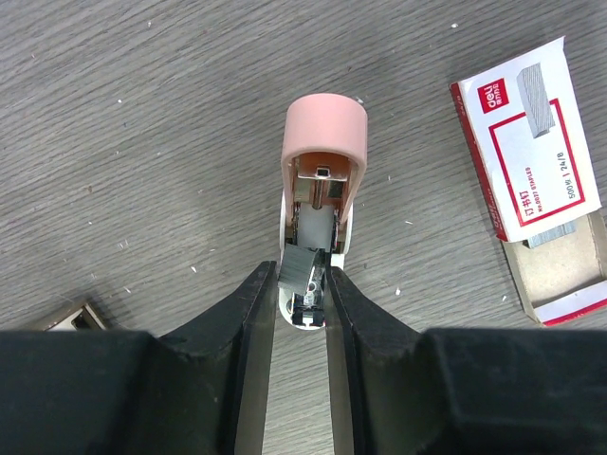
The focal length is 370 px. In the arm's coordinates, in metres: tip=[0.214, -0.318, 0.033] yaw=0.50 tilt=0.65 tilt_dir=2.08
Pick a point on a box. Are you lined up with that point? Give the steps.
Box: pixel (517, 108)
Going straight down, the gripper lands at: (298, 271)
Gap right in the image ≈ 0.082 m
Gap up in the image ≈ 0.064 m
Image right, in the arm's axes = (cos(yaw), sin(yaw)) = (cos(0.50), sin(0.50)) = (0.878, 0.479)
Image up, in the arm's axes = (-sin(yaw), cos(yaw)) = (-0.479, 0.878)
Move = gap right × image right + gap up × image up = 0.082 × (0.878, 0.479) + 0.064 × (-0.479, 0.878) = (0.041, 0.095) m
New position = tip + move = (0.214, -0.318) + (0.041, 0.095) = (0.255, -0.223) m
Length of the move = √(0.041² + 0.095²) = 0.103 m
Lined up (within 0.02 m)? 0.103 ≥ 0.02, so no
